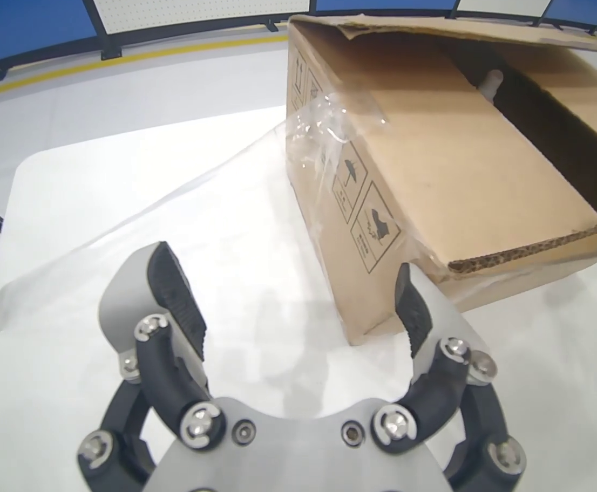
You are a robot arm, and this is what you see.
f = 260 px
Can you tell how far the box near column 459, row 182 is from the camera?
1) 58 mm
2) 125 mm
2) 125 mm
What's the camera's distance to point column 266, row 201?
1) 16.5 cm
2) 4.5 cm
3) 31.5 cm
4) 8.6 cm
3) 31.5 cm
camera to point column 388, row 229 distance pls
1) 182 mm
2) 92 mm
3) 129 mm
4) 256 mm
3) 129 mm
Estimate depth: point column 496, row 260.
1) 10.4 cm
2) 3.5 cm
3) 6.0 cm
1) 10.4 cm
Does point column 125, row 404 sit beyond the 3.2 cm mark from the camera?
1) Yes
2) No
1) Yes
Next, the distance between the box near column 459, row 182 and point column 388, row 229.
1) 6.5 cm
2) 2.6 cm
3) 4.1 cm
3) 4.1 cm
